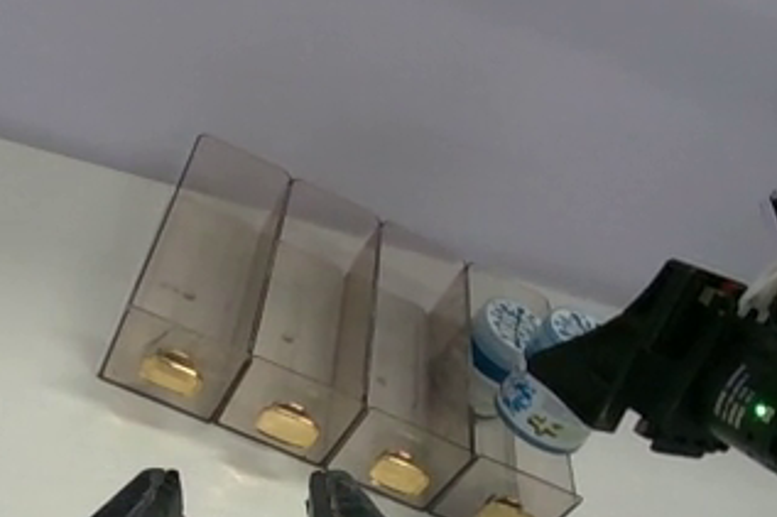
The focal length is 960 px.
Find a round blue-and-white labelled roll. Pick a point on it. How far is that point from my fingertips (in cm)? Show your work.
Where the fingertips would meet: pixel (241, 486), depth ≈ 14.9 cm
Round blue-and-white labelled roll: pixel (535, 415), depth ≈ 63.0 cm
Forward = object depth - fingertip depth = 63.0 - 14.9 = 48.1 cm
Right of the fingertips ≈ 17.4 cm
Down from the fingertips ≈ 0.6 cm
Straight-line distance = sqrt(forward^2 + right^2 + down^2) = sqrt(48.1^2 + 17.4^2 + 0.6^2) = 51.2 cm
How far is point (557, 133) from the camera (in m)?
0.810
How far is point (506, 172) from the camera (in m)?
0.833
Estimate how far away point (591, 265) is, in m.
0.937
